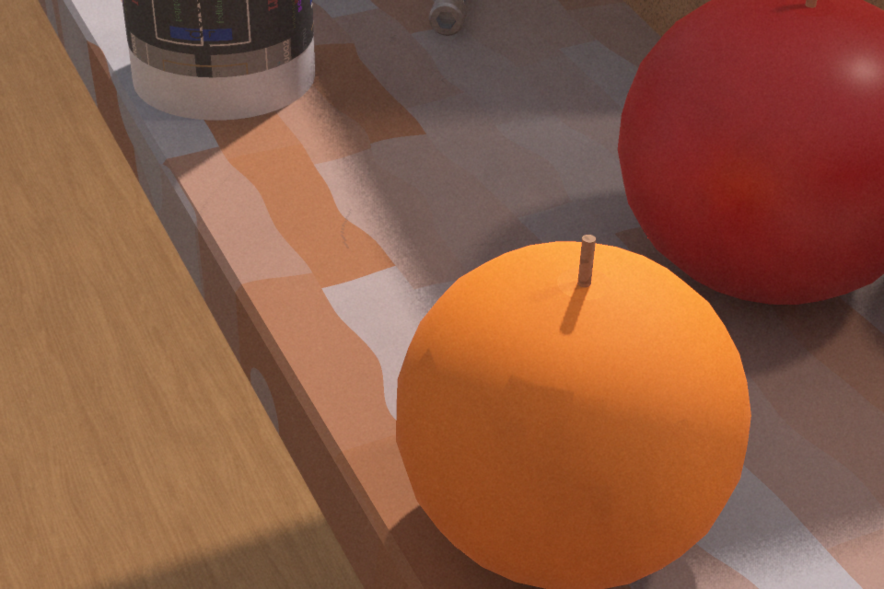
What distance is the spot at pixel (558, 152) from the camera at? Tell me briefly.
Estimated at 16.3 inches.
Which has the larger distance to the camera, the spot at pixel (471, 431) or the spot at pixel (32, 145)? Answer in a sentence.
The spot at pixel (32, 145), it's more distant.
Please tell me the depth of the spot at pixel (423, 520) as seen from the camera. Tell me briefly.
About 11.5 inches from the camera.
Which has the lower depth value, the spot at pixel (792, 290) or the spot at pixel (375, 146)? Answer in a sentence.
It looks like the spot at pixel (792, 290) is nearer.
Give an estimate of the distance between the spot at pixel (471, 431) and the spot at pixel (792, 290). Tell me briefly.
Somewhere around 4.7 inches.
